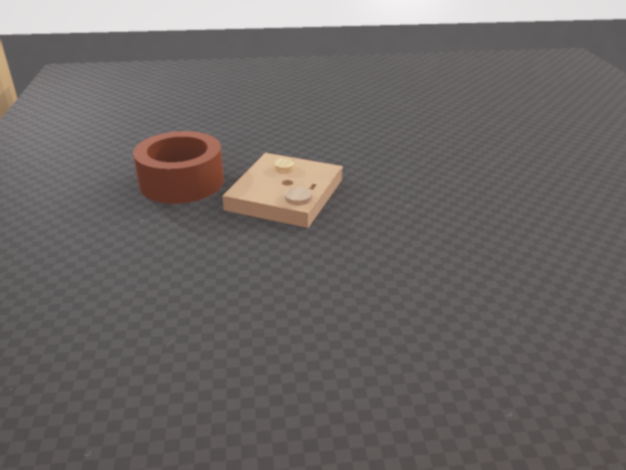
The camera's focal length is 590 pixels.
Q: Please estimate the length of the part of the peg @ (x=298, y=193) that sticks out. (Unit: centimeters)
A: 0.7
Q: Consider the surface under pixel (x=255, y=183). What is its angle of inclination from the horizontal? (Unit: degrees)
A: 0
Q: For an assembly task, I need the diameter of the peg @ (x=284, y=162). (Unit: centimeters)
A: 2.5
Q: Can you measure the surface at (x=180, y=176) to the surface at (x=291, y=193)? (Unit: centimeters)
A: 13.6
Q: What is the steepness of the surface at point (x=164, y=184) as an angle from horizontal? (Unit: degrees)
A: 90
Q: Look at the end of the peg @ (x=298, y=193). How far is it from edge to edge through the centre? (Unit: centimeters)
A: 3.2
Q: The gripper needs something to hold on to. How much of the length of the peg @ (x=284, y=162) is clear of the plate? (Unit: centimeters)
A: 0.9
